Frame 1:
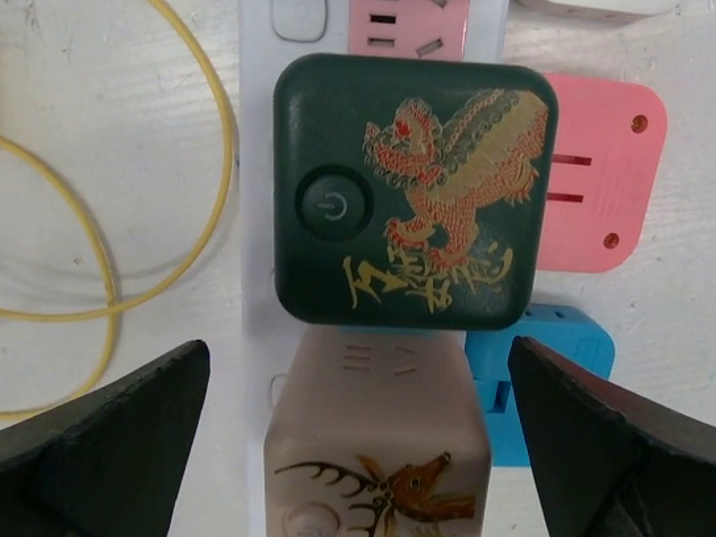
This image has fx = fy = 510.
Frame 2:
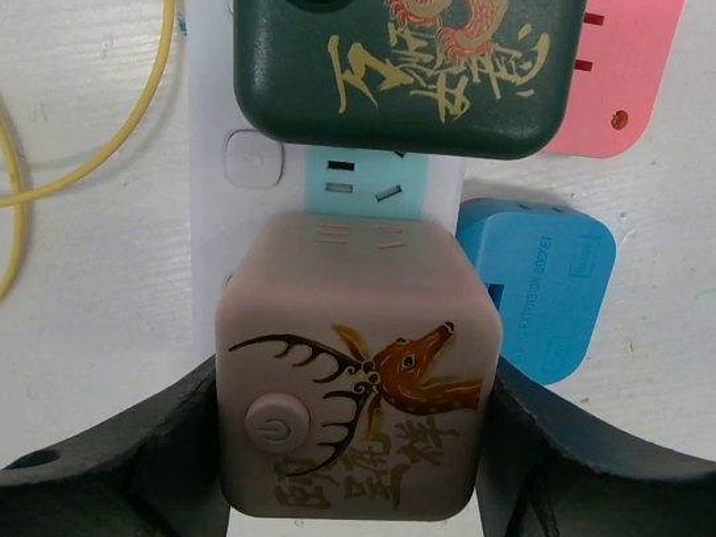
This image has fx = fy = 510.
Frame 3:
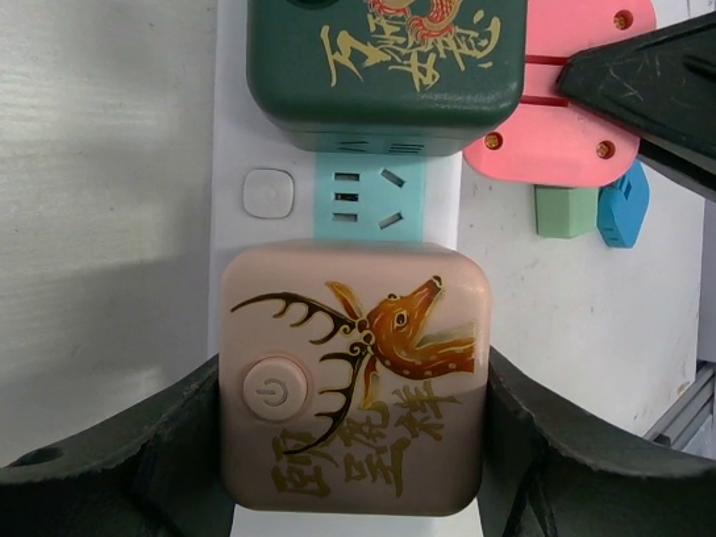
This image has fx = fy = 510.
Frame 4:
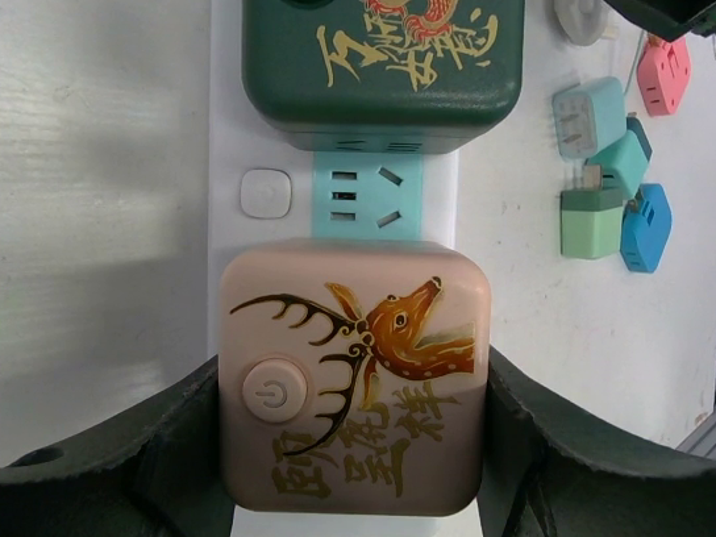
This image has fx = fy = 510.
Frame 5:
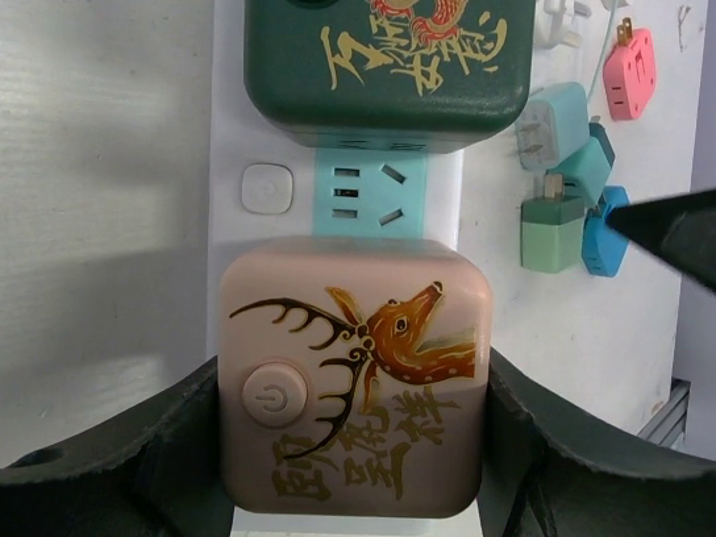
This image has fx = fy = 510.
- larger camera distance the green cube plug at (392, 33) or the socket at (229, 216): socket
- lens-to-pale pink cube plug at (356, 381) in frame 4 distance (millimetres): 99
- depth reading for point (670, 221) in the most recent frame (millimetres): 257
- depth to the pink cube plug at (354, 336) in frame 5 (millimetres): 100
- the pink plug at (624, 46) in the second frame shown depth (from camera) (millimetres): 144
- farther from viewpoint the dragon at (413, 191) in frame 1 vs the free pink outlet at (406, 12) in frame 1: free pink outlet
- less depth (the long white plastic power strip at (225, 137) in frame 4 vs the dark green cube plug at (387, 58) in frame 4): dark green cube plug
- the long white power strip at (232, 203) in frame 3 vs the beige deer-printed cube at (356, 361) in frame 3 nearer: beige deer-printed cube
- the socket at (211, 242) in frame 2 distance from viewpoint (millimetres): 144
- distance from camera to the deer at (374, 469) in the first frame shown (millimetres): 122
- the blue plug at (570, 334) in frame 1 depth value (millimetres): 182
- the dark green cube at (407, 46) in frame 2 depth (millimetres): 77
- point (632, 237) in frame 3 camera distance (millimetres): 397
